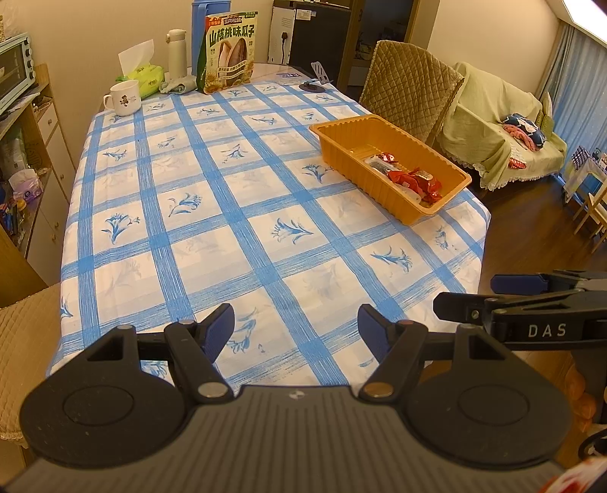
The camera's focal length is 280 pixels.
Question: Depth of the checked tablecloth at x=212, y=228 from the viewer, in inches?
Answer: Around 15.4 in.

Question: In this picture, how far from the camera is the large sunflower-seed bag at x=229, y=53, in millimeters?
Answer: Around 673 mm.

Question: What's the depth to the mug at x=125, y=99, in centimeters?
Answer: Around 57.1 cm.

